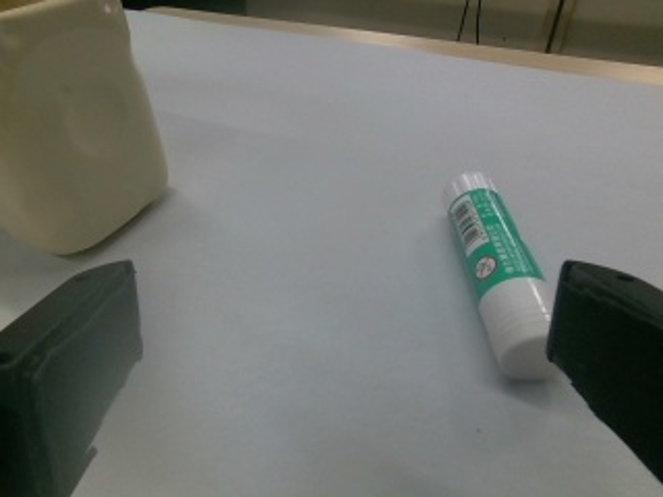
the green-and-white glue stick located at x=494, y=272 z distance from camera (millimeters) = 168
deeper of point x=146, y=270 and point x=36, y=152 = point x=146, y=270
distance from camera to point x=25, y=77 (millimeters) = 156
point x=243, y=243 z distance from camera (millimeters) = 217
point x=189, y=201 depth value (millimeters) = 245
